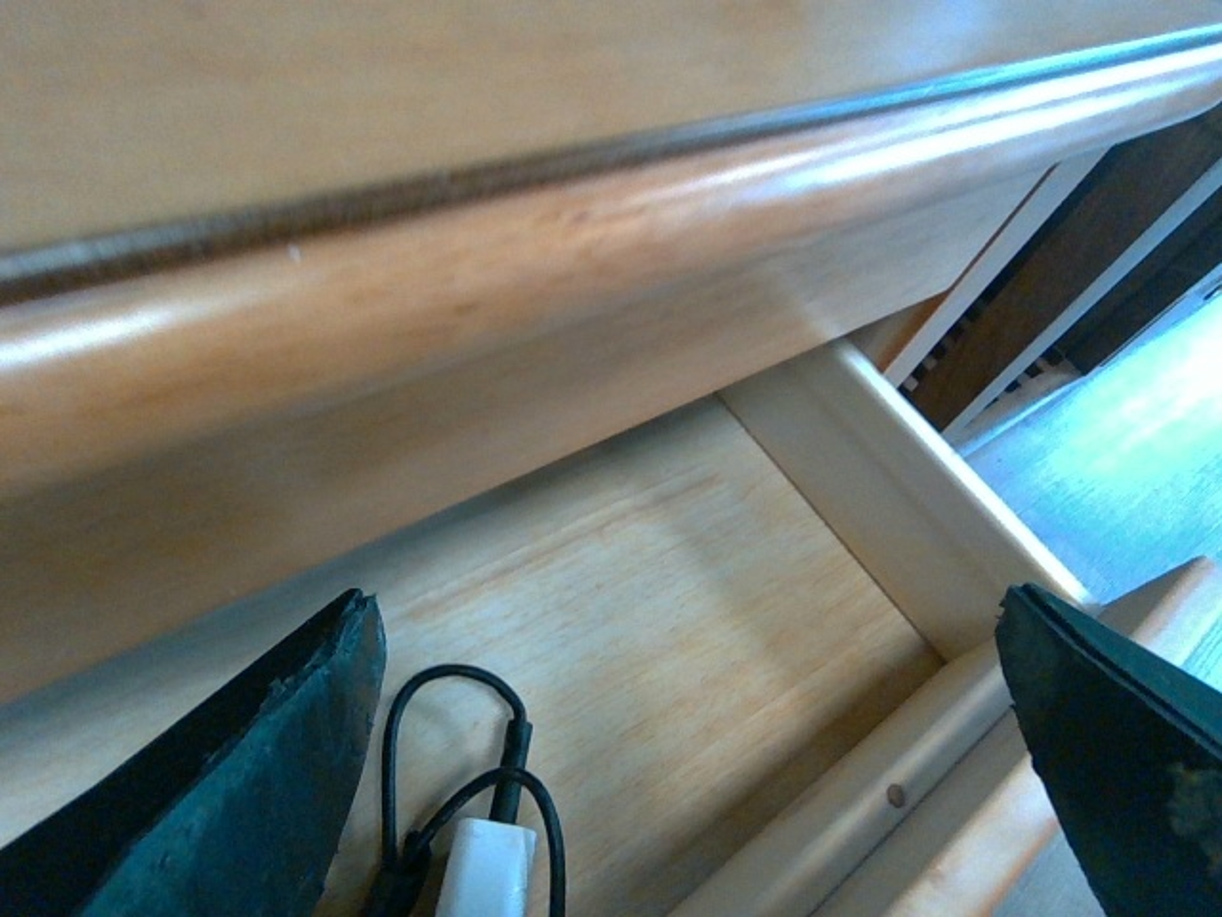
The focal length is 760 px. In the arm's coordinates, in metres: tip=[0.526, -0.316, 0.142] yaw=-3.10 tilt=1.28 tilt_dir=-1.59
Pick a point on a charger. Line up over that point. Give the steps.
Charger: at (482, 870)
Spot straight below the gripper: (520, 889)
Gap right in the picture ≈ -0.011 m
Gap up in the picture ≈ 0.004 m
Picture right, in the arm's axes = (cos(yaw), sin(yaw)) = (cos(-3.10), sin(-3.10)) = (-0.999, -0.042)
Picture up, in the arm's axes = (-sin(yaw), cos(yaw)) = (0.042, -0.999)
Move = gap right × picture right + gap up × picture up = -0.011 × (-0.999, -0.042) + 0.004 × (0.042, -0.999) = (0.011, -0.004) m
Goal = tip + move = (0.526, -0.316) + (0.011, -0.004) = (0.537, -0.320) m
Distance to move = √(0.011² + (-0.004)²) = 0.012 m
Lined up to begin with (within 0.02 m)? 0.012 < 0.02, so yes
